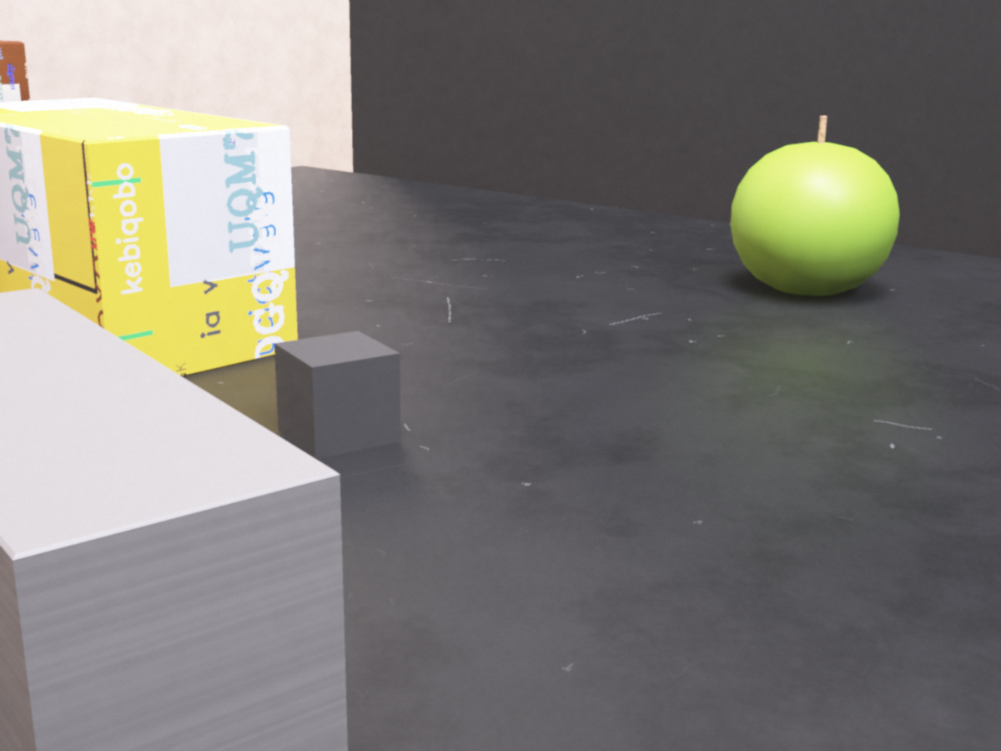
[INFO] the box near (153, 225) distance to camera (mm): 324
[INFO] direct distance the block near (338, 393)–the box near (153, 225) (mm): 85
[INFO] point (221, 286) observed depth (mm): 345
[INFO] the block near (338, 393) depth value (mm): 282
[INFO] true distance point (57, 317) to point (118, 553) (mm): 90
